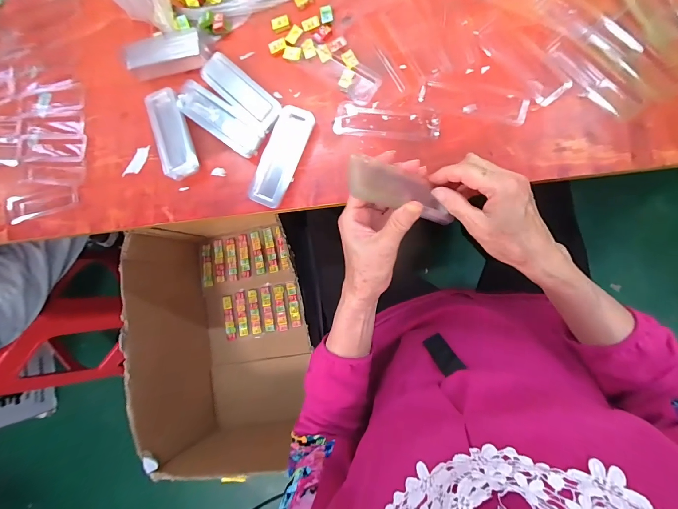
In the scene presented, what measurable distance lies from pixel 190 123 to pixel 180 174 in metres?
0.079

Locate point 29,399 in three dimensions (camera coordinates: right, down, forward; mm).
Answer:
(-1122, 523, 1190)

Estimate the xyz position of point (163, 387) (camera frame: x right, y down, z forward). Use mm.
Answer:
(-409, 308, 765)

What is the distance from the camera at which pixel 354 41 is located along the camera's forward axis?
18.14 inches

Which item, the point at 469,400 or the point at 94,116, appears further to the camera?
the point at 94,116

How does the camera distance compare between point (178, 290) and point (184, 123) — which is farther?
point (178, 290)

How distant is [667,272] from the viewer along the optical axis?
96.7 cm

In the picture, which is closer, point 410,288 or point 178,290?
point 178,290

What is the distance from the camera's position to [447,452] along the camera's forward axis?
0.273 metres

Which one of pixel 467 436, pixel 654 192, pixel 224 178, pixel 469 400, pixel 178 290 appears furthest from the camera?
pixel 654 192

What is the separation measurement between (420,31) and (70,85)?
2.184 ft

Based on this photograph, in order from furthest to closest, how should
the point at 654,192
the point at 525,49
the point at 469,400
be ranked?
the point at 654,192 > the point at 525,49 > the point at 469,400

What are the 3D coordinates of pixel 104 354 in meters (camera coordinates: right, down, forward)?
(-0.800, 0.341, 1.120)

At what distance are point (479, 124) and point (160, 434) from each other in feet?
2.845

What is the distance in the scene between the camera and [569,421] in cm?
25.5

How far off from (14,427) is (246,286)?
1.073 metres

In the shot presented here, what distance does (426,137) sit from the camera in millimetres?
435

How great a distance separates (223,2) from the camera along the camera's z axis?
1.650ft

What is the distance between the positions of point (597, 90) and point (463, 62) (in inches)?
6.37

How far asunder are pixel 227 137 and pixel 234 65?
0.113 metres

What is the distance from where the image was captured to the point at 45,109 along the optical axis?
59.0 cm

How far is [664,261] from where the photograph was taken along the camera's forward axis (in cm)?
97.0

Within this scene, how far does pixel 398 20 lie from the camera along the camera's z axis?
1.462 feet
